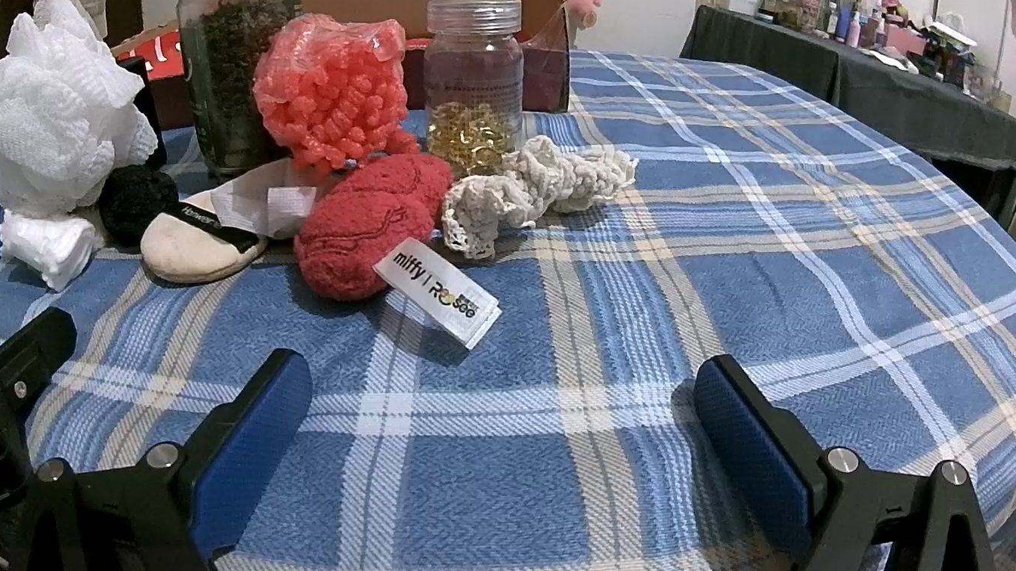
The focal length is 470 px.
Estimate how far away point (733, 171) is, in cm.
21.7
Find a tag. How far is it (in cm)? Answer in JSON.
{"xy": [442, 293], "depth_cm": 10.9}
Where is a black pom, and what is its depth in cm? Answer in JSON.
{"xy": [137, 202], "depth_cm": 14.4}
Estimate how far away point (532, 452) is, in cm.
9.1
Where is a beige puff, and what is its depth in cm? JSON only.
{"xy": [199, 246], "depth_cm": 13.5}
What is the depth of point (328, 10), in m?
0.462
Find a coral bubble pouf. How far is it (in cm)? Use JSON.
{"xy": [329, 91], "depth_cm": 12.8}
